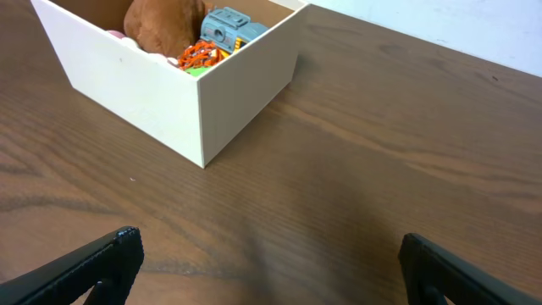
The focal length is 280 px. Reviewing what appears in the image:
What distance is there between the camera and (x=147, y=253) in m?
0.206

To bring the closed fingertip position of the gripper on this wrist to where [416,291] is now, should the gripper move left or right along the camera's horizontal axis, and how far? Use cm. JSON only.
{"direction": "right", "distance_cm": 4.7}

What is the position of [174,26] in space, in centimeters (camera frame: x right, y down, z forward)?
(-10.3, -13.7, 29.9)

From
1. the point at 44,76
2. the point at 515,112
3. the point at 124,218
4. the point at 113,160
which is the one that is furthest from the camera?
the point at 515,112

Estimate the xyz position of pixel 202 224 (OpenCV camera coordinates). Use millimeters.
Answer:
(-54, 61, 227)

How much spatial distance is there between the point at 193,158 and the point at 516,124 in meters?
0.444

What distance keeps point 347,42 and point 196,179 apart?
365 millimetres

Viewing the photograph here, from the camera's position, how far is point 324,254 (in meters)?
0.225

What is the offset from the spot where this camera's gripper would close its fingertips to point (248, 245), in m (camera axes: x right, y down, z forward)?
(-0.016, 0.041, 0.127)

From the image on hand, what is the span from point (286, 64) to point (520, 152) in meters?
0.319

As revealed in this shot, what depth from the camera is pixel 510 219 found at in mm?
276

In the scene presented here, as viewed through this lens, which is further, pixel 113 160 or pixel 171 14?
pixel 171 14

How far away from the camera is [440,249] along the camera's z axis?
3.09 inches

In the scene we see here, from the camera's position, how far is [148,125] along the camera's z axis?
264 millimetres

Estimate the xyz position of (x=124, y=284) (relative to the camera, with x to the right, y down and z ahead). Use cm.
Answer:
(-4.6, 4.2, 8.7)

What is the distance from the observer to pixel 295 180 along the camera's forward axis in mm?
269

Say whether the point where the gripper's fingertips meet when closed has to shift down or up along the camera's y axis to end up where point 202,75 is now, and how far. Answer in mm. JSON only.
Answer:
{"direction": "up", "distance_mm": 86}

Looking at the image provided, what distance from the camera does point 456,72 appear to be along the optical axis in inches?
18.19

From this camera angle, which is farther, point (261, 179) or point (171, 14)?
point (171, 14)

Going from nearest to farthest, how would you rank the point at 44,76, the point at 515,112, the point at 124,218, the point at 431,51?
the point at 124,218, the point at 44,76, the point at 515,112, the point at 431,51

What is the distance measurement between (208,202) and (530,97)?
53.3 cm

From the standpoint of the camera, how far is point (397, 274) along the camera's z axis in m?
0.223

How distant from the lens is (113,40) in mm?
203

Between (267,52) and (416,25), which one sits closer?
(267,52)

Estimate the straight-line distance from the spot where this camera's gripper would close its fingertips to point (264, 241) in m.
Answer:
0.136

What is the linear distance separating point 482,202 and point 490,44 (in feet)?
1.205

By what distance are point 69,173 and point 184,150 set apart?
100 mm
